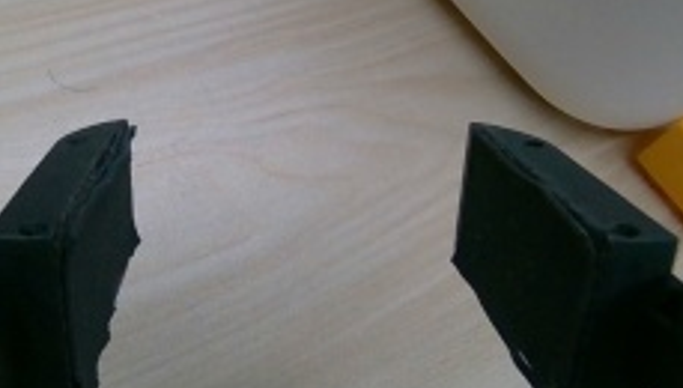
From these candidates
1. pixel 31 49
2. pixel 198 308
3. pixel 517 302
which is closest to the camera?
pixel 517 302

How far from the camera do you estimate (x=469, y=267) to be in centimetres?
10.7

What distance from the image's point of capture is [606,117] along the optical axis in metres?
0.19

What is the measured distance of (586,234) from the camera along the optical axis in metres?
0.08

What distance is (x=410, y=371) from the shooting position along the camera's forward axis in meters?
0.16

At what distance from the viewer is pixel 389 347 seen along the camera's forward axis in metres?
0.16

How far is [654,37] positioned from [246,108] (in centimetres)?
10.5

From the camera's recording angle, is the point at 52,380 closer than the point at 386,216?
Yes

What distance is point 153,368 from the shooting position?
141 millimetres

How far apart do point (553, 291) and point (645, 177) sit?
0.451ft

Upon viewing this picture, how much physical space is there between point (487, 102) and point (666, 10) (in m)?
0.06

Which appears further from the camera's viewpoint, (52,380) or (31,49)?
(31,49)

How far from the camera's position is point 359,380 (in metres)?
0.15

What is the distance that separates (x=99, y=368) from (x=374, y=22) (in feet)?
0.44

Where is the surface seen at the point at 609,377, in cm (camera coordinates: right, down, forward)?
(3.1, 2.1, 8.4)

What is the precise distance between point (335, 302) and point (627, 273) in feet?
0.30

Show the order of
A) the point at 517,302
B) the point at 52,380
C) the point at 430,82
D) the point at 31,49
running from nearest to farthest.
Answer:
the point at 52,380 < the point at 517,302 < the point at 31,49 < the point at 430,82

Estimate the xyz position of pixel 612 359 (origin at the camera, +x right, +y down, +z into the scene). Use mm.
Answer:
(31, 19, 82)

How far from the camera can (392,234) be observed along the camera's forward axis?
6.84 inches

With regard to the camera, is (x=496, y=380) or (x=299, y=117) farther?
(x=299, y=117)

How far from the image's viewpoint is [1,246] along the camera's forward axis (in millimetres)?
62

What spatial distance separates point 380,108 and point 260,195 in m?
0.05

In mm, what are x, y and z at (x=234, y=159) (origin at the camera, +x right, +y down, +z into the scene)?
(-29, -9, 171)
